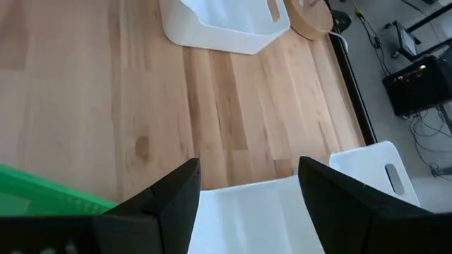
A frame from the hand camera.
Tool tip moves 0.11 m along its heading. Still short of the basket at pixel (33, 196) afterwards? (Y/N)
N.
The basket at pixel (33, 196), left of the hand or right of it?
Left.
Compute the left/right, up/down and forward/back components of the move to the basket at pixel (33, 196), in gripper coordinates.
Left by 0.181 m, down by 0.069 m, forward by 0.066 m.
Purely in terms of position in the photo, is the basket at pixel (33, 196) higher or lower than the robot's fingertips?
Lower.
